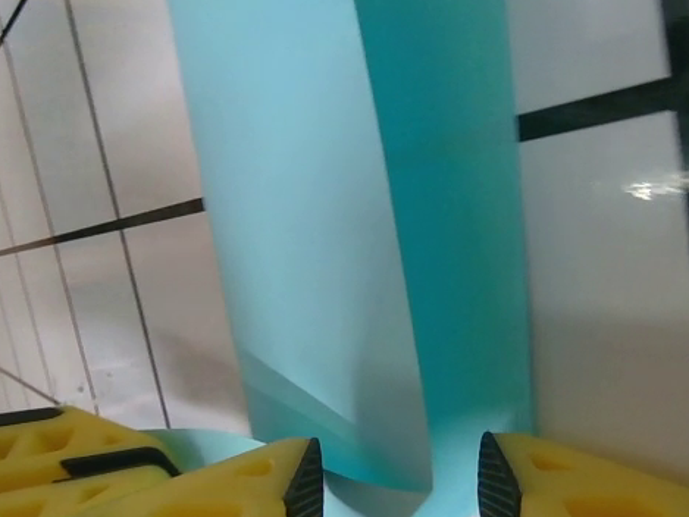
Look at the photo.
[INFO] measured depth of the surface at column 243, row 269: 15.0 cm
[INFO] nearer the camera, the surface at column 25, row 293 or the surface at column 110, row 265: The surface at column 110, row 265
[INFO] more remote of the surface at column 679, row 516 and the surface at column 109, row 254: The surface at column 109, row 254
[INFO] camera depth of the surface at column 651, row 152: 6.9 cm
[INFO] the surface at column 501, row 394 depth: 9.4 cm
